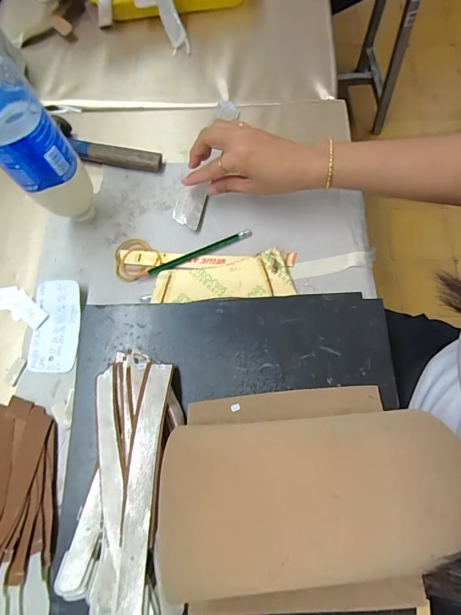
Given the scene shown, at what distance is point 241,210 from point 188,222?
0.227ft

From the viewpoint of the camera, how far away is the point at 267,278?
16.38 inches

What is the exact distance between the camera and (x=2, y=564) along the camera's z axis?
12.62 inches

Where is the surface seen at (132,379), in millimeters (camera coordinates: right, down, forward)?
(-85, 63, 322)

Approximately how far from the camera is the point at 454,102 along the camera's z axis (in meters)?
1.610

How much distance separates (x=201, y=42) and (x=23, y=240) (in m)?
0.401

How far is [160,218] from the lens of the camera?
1.507 ft

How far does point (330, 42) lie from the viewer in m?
0.557

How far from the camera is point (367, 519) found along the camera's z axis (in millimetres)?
198

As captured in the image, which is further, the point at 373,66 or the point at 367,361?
the point at 373,66

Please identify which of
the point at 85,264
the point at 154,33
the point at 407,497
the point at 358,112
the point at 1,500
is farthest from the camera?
the point at 358,112

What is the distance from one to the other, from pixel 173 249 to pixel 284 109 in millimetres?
262

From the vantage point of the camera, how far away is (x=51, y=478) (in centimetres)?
36.2

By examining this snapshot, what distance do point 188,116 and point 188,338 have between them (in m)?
0.337

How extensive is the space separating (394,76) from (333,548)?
4.613 ft

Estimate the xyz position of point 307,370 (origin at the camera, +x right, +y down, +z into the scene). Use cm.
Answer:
(7.3, 6.0, 35.1)

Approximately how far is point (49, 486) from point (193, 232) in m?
0.310

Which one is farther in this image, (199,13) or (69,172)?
(199,13)

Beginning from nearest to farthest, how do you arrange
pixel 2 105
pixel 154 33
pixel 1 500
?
pixel 2 105, pixel 1 500, pixel 154 33

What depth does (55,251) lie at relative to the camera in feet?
1.464

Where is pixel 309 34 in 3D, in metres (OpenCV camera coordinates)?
(0.121, -0.421, 0.567)

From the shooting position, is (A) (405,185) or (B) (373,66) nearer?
(A) (405,185)

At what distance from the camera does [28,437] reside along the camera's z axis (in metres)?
0.372
